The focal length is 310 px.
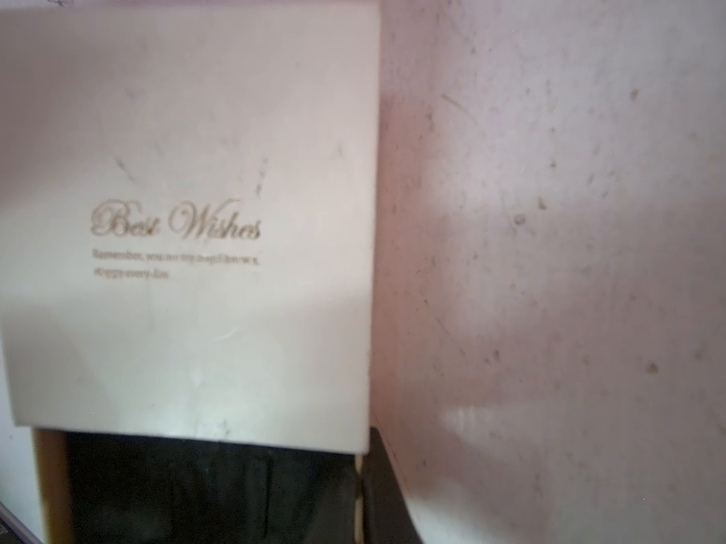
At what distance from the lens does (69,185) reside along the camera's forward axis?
2.94 inches

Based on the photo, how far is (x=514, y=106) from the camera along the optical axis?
0.272 ft

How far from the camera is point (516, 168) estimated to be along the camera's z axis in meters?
0.084

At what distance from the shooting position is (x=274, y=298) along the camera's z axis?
0.078 m

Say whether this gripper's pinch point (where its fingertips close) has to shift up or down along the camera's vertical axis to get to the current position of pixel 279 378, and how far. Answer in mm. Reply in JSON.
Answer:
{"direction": "up", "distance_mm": 24}

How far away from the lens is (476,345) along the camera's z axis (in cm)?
9.4

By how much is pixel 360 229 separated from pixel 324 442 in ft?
0.177

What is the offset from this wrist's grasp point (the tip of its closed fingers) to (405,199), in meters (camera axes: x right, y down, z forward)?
(0.014, -0.072, 0.002)

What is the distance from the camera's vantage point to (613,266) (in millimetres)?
78

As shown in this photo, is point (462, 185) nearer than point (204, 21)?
No

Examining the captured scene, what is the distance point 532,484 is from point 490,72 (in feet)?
0.363

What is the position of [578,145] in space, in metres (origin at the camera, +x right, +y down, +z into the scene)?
(0.055, -0.030, 0.078)

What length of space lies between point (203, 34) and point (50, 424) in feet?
0.345

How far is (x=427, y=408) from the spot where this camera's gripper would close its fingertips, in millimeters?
25

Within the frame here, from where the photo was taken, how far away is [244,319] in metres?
0.079

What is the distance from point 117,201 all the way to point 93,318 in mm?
30

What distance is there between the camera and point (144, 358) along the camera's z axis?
8.1 cm

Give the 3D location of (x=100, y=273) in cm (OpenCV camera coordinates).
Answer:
(-6.7, 0.0, 7.7)

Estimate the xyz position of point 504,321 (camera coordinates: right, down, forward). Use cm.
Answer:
(4.1, 1.3, 9.0)

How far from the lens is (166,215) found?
7.6 cm

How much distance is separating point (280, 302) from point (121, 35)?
69 millimetres

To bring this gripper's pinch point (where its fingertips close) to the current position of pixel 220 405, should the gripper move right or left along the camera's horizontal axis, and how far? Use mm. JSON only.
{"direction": "left", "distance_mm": 38}
